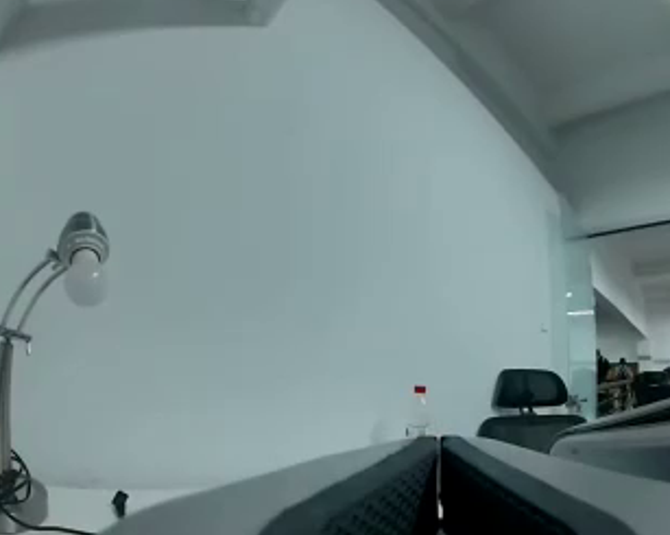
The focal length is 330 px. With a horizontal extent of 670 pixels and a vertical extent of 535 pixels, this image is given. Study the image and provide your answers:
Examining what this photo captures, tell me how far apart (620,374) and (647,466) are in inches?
193.58

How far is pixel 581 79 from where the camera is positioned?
2026mm

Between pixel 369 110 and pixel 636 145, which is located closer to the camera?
pixel 369 110

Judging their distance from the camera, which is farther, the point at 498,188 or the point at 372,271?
the point at 498,188

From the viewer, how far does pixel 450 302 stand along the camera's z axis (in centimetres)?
113.0

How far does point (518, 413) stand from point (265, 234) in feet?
4.142

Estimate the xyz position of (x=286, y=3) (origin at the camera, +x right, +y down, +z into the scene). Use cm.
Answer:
(-19.4, -80.4, 89.9)

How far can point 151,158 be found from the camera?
66.8 centimetres

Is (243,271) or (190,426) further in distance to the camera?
(243,271)

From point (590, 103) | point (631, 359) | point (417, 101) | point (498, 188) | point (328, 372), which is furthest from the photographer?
point (631, 359)

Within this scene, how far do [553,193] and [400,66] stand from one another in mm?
1584

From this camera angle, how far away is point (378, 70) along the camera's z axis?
1091 mm

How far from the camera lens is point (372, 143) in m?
1.024

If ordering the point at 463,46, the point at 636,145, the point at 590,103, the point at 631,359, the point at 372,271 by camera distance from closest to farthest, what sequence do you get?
the point at 372,271, the point at 463,46, the point at 636,145, the point at 590,103, the point at 631,359

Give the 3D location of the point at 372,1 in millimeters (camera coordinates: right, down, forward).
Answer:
(83, -1066, 1132)

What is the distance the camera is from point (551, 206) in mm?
1936

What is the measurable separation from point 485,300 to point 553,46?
217.3cm

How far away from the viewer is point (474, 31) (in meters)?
1.889

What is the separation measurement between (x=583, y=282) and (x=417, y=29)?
2110mm

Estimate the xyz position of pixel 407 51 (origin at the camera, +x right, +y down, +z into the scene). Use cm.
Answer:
(25.0, -90.1, 121.5)

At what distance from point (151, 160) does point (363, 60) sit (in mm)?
777

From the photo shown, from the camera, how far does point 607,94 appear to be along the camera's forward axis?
2.002 meters

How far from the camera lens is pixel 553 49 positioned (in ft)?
6.181
